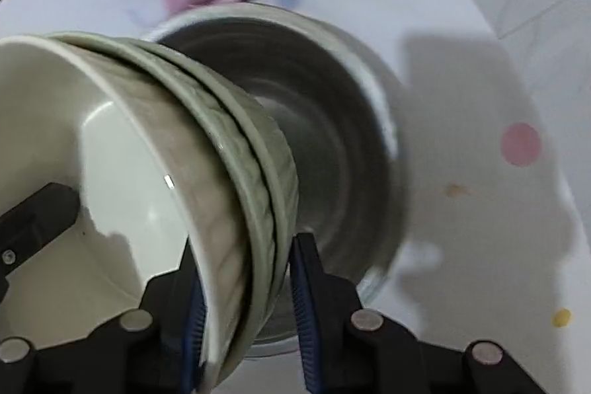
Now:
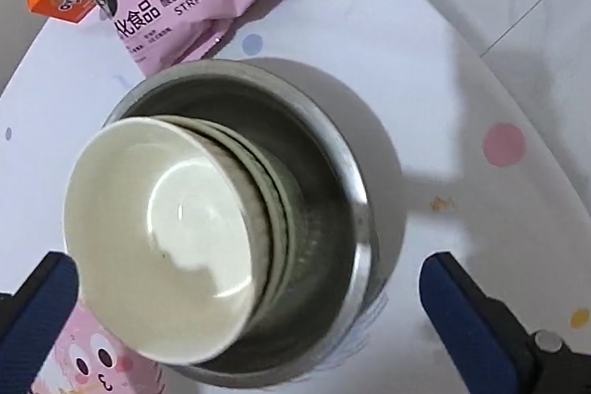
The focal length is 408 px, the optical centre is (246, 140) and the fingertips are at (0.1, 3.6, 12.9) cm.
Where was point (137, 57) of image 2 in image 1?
out of view
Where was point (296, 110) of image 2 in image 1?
[347, 69]
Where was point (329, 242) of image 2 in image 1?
[338, 207]
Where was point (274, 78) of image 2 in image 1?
[327, 35]
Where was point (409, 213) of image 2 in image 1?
[419, 194]
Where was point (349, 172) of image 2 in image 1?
[389, 140]
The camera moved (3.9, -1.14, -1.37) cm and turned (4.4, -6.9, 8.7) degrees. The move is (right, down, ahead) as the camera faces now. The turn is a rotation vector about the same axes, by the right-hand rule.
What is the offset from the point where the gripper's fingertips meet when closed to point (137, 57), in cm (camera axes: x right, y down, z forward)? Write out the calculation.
Match in image 1: out of view, so can't triangulate
Depth: about 25.5 cm
Right of the camera: about -7.1 cm
Down from the camera: about -5.4 cm
From the fingertips = (right, down, depth) - fingertips = (-7.1, -5.4, 25.5) - (0.1, 3.6, 12.9) = (-7.2, -9.0, 12.6) cm
Is that point where the fingertips would close? no
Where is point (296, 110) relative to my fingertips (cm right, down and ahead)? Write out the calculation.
Match in image 1: (347, 69)
Lens distortion: small
Corrected for the turn = (347, 69) rotated by (-4.4, 6.9, -8.7) degrees = (389, 80)
Parallax in x = 389 - 296 = 93 px
Pixels from centre = 389 - 246 = 143 px
Depth = (focal length * move right - pixels from centre * move ahead) / parallax = (408 * 3.9 - 143 * (-1.37)) / 93 = (1591.2 - (-195.91)) / 93 = 1787.11 / 93 = 19.2 cm
Right of the camera = (x - centre x) * depth / focal length = (296 - 246) * 19.2 / 408 = 2.4 cm
Down from the camera = (y - centre y) * depth / focal length = (110 - 140) * 19.2 / 408 = -1.4 cm
From the fingertips = (right, down, depth) - fingertips = (2.4, -1.4, 19.2) - (0.1, 3.6, 12.9) = (2.3, -5.0, 6.3) cm
Is that point where the fingertips would close? no
